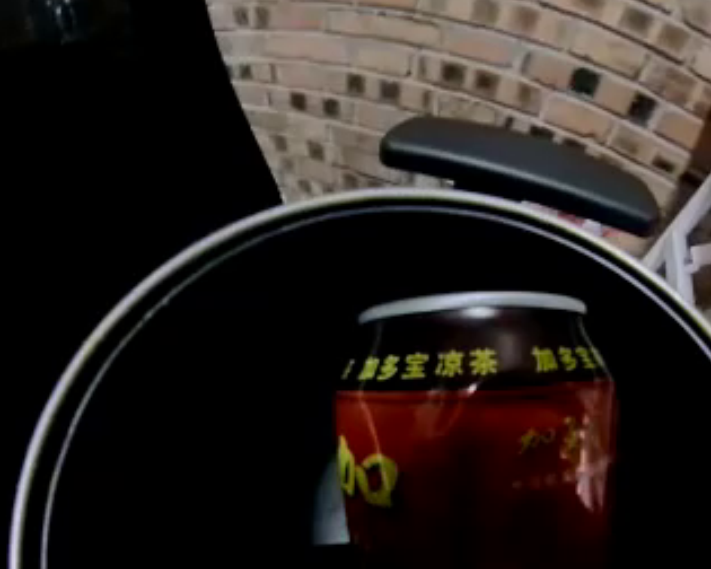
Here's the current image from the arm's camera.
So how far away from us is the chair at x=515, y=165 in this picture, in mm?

About 248 mm

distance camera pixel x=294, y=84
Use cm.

About 74 cm

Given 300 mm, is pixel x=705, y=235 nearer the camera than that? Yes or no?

No

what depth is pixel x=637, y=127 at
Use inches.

About 17 in

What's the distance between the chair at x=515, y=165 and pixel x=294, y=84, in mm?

About 644 mm

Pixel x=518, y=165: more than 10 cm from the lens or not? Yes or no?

Yes

